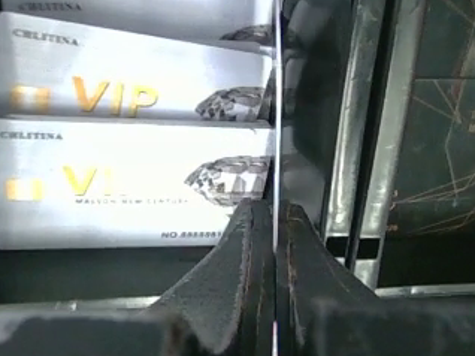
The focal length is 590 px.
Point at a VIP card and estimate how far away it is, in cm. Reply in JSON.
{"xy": [53, 68], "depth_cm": 18.1}
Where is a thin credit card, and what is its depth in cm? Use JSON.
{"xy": [72, 181], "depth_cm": 19.5}
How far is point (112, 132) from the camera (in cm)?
19.2
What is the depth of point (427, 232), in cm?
25.7
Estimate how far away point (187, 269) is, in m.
0.209
